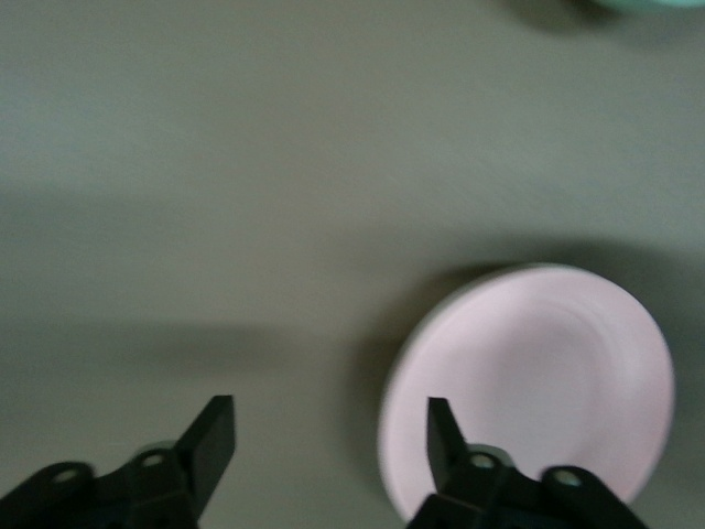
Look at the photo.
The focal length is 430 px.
pixel column 573, row 256 depth (from camera) (millimetres) = 285
depth of pixel column 532, row 464 (millimetres) = 290
est. distance pixel column 376, row 493 to pixel column 173, row 236 (millimetres) = 218
